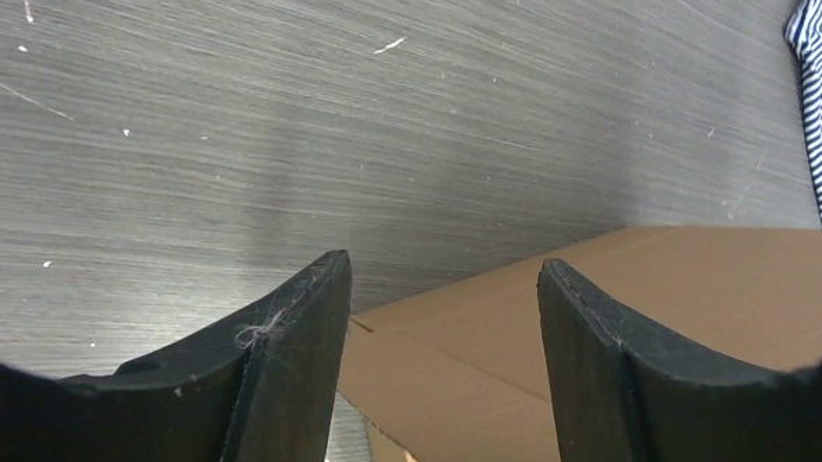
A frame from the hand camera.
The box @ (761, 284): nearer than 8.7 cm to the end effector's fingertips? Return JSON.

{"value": false}

